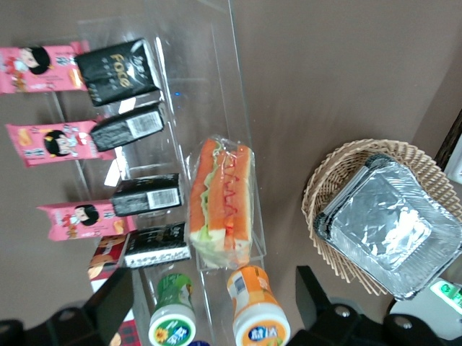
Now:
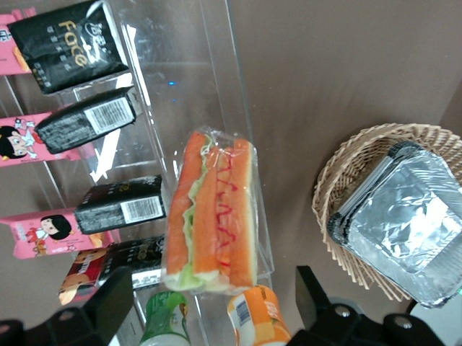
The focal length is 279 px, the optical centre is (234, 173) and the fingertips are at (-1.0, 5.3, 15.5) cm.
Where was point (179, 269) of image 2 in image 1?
[198, 229]
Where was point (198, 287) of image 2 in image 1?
[211, 242]
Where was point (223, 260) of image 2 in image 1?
[228, 225]
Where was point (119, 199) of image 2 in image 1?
[146, 189]
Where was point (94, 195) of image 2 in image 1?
[126, 186]
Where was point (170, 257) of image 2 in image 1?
[191, 222]
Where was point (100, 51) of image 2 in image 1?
[139, 76]
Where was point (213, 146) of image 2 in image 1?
[222, 150]
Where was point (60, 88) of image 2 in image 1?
[107, 102]
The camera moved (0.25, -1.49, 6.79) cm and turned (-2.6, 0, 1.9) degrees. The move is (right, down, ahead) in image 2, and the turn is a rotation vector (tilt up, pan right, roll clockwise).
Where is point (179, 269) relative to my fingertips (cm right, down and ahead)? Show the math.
Same point in image 1: (198, 229)
Lens distortion: small
With the camera's turn undone = (198, 229) rotated by (2.6, 0, -1.9) degrees = (200, 217)
Parallax in y = 217 - 269 = -52 px
Pixels from centre = 217 - 173 = 44 px
Depth = (focal length * move down - pixels from centre * move ahead) / parallax = (279 * (-1.49) - 44 * 6.79) / (-52) = (-415.71 - 298.76) / (-52) = -714.47 / (-52) = 13.7 cm
Right of the camera = (x - centre x) * depth / focal length = (179 - 234) * 13.7 / 279 = -2.7 cm
Down from the camera = (y - centre y) * depth / focal length = (269 - 173) * 13.7 / 279 = 4.7 cm
From the fingertips = (right, down, depth) - fingertips = (-2.7, 4.7, 13.7) - (-1.0, 5.3, 15.5) = (-1.7, -0.6, -1.8) cm
Is that point where the fingertips would close? yes
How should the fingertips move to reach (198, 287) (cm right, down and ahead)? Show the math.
Same point in image 1: (211, 242)
Lens distortion: small
With the camera's turn undone = (211, 242) rotated by (2.6, 0, -1.9) degrees = (213, 229)
Parallax in y = 229 - 287 = -58 px
Pixels from centre = 229 - 173 = 56 px
Depth = (focal length * move down - pixels from centre * move ahead) / parallax = (279 * (-1.49) - 56 * 6.79) / (-58) = (-415.71 - 380.24) / (-58) = -795.95 / (-58) = 13.7 cm
Right of the camera = (x - centre x) * depth / focal length = (198 - 234) * 13.7 / 279 = -1.8 cm
Down from the camera = (y - centre y) * depth / focal length = (287 - 173) * 13.7 / 279 = 5.6 cm
From the fingertips = (right, down, depth) - fingertips = (-1.8, 5.6, 13.7) - (-1.0, 5.3, 15.5) = (-0.8, 0.3, -1.8) cm
Is that point where the fingertips would close? yes
